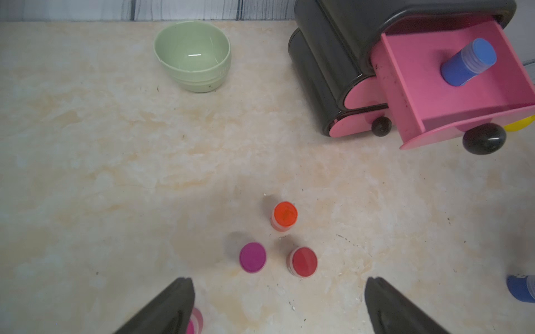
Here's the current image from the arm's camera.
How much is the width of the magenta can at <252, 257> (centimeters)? 3.1 cm
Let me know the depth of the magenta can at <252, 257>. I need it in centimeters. 21.2 cm
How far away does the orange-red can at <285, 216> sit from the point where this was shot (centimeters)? 23.4 cm
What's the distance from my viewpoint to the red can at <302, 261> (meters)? 0.215 m
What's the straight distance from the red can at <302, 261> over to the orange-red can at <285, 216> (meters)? 0.052 m
